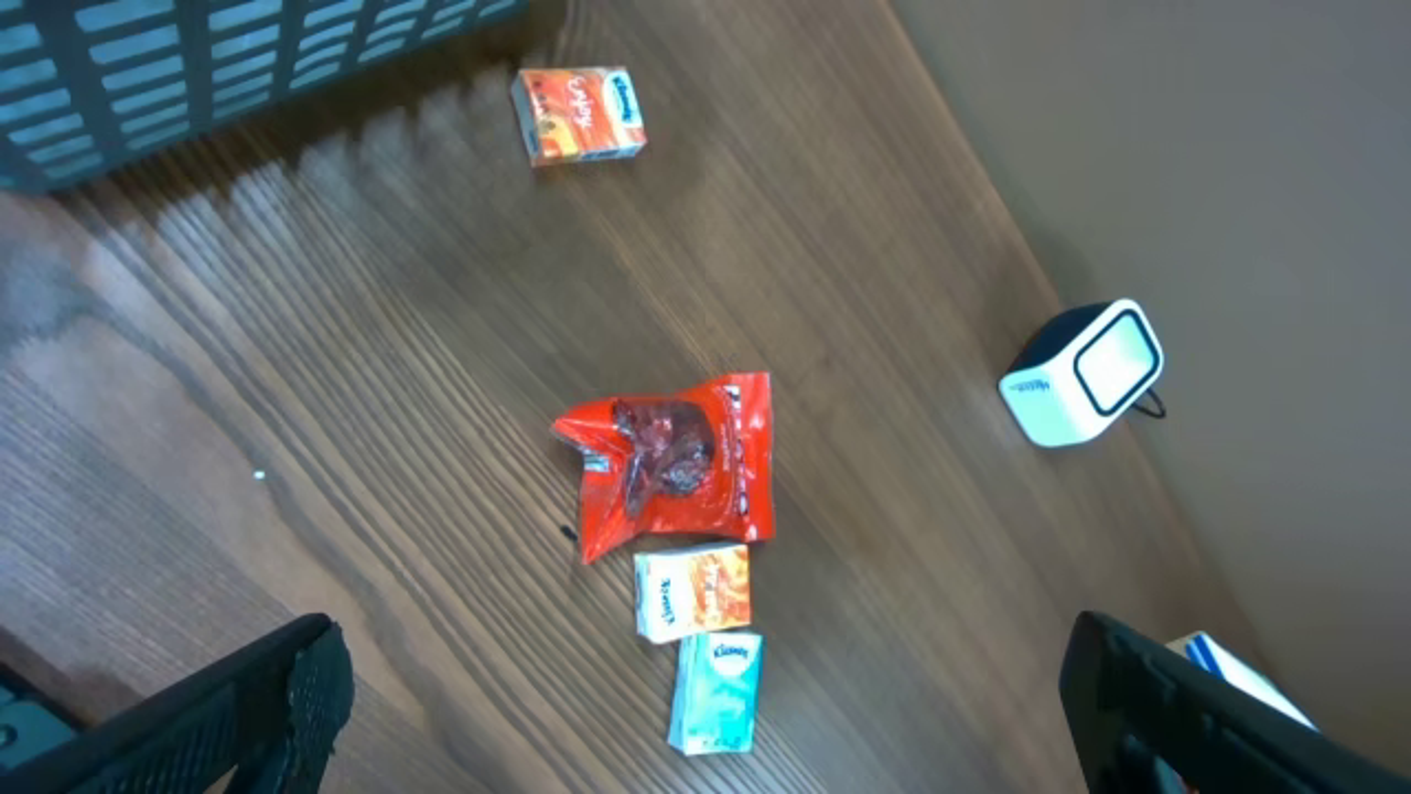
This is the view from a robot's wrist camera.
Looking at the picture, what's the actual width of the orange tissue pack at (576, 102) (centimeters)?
approx. 7.5 centimeters
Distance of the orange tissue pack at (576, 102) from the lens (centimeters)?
approx. 43.6 centimeters
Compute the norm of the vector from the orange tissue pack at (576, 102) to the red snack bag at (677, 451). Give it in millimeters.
approx. 221 millimeters
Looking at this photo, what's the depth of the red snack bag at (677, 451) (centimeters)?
approx. 42.6 centimeters
